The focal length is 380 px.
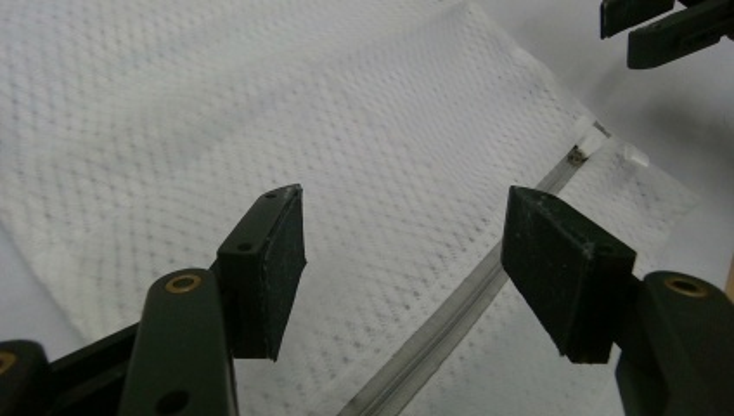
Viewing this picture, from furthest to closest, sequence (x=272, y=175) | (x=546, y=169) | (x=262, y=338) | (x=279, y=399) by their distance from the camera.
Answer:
(x=546, y=169)
(x=272, y=175)
(x=279, y=399)
(x=262, y=338)

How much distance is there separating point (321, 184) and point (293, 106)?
1.85 inches

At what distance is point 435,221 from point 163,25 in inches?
6.86

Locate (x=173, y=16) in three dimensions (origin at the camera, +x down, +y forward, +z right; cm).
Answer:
(-10.3, 19.9, -10.3)

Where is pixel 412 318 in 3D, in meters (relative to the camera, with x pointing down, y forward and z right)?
(0.048, 0.163, 0.020)

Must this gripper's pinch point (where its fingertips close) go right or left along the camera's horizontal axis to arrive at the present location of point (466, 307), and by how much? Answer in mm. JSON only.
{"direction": "right", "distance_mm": 36}

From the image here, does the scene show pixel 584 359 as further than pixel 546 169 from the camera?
No

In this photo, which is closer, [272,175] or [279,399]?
[279,399]

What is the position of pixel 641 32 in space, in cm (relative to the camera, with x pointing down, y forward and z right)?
(-10.1, 21.3, 15.7)

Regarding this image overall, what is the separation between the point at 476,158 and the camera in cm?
21.2

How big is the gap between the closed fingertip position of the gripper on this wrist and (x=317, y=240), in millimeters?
64

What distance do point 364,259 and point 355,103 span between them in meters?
0.09

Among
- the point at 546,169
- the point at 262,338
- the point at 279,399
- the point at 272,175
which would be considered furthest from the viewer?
the point at 546,169

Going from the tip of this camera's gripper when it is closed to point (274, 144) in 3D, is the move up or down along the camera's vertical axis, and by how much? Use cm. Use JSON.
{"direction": "up", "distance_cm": 3.3}

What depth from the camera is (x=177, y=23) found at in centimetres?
19.8

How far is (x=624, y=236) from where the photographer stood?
217mm

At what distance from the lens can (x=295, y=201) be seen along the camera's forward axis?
97 millimetres

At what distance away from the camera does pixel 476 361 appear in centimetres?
16.3

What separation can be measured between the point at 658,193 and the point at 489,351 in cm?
17.1

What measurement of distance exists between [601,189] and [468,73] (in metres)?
0.11

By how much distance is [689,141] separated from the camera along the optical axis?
0.28m

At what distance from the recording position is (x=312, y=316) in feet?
0.50

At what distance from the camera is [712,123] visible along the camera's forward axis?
0.29 metres

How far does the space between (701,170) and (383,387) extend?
0.28 m

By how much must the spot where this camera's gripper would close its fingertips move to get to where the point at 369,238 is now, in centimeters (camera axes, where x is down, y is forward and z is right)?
(1.2, 6.2, -0.9)

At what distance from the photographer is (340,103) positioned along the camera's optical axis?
202 mm

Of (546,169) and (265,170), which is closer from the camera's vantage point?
(265,170)
